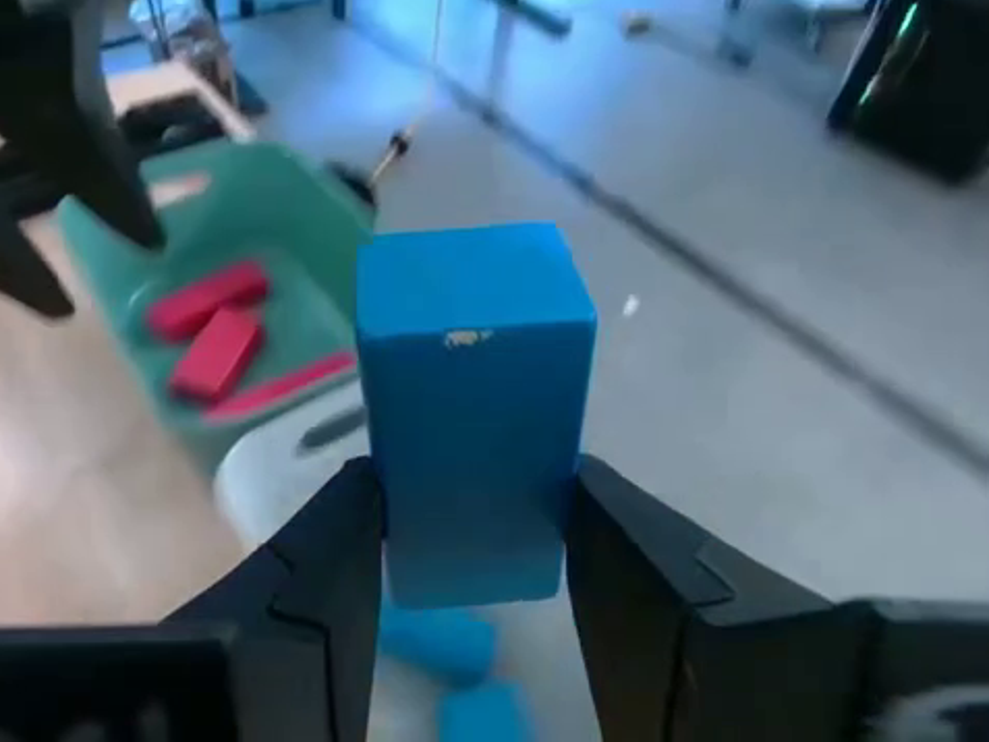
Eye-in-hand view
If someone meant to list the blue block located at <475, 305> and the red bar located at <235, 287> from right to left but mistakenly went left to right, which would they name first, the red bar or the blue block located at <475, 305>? the red bar
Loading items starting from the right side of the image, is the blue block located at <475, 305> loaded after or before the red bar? before
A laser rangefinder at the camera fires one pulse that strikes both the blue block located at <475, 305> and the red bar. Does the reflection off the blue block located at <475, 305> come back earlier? yes
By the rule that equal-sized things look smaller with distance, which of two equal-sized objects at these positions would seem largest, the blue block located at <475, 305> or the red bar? the blue block
